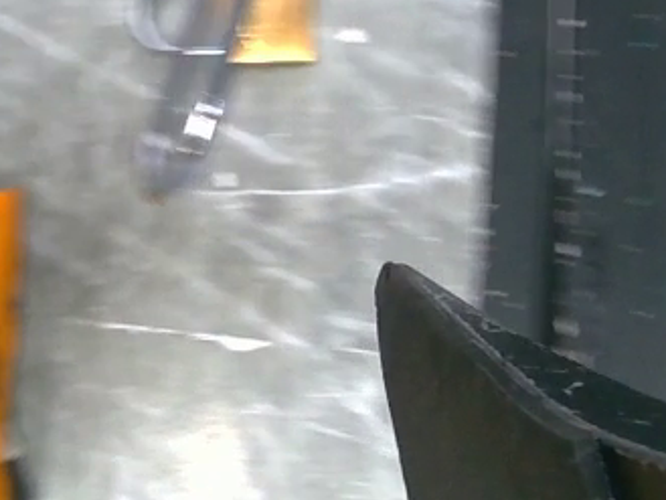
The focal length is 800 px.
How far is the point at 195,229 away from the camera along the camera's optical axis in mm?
423

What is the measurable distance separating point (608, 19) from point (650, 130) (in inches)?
2.49

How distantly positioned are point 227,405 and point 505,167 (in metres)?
0.189

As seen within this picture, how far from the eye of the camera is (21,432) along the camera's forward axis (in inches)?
16.07

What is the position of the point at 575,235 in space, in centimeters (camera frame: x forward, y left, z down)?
(41.7, -11.9, -0.8)

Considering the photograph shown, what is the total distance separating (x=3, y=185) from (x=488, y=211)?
10.51 inches

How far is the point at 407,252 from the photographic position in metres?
0.419

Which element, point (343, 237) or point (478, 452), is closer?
point (478, 452)

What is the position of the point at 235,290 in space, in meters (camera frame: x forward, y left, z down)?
(0.418, 0.051, 0.021)

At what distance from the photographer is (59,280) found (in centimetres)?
42.1

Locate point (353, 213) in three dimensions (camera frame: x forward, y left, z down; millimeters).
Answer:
(422, -10, -20)

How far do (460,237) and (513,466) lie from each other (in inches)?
13.17

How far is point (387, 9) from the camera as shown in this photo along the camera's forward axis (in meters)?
0.440

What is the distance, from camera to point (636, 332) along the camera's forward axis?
0.408 m

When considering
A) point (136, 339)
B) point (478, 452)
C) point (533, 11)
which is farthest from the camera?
point (533, 11)

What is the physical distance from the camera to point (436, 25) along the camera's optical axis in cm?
43.7

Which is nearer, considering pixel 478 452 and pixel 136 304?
pixel 478 452

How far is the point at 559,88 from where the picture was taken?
1.419 feet

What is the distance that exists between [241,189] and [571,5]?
0.664 ft

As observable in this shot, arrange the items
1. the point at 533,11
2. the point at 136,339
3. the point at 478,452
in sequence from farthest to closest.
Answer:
the point at 533,11 → the point at 136,339 → the point at 478,452

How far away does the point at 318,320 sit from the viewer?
1.359 feet

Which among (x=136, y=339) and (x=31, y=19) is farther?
(x=31, y=19)

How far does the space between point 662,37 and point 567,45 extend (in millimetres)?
46
